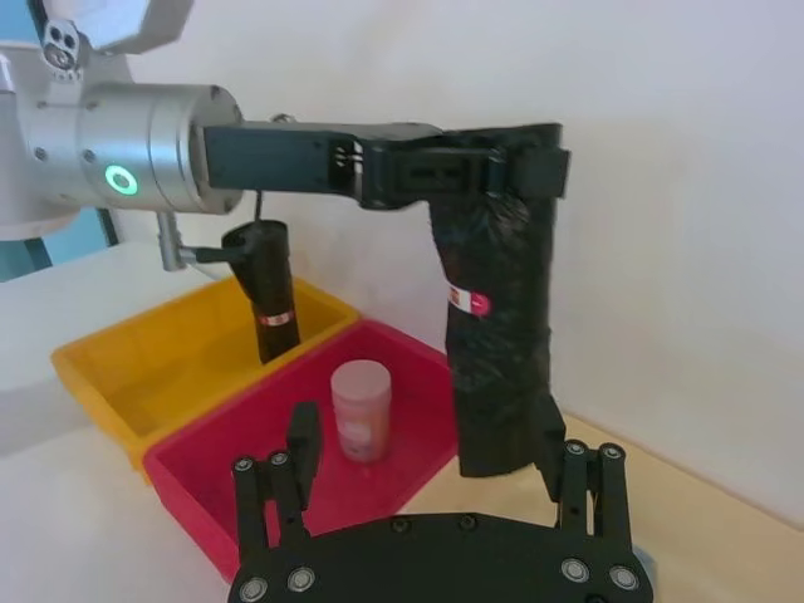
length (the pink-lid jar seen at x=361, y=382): 89 millimeters
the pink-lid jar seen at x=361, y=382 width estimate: 44 millimeters
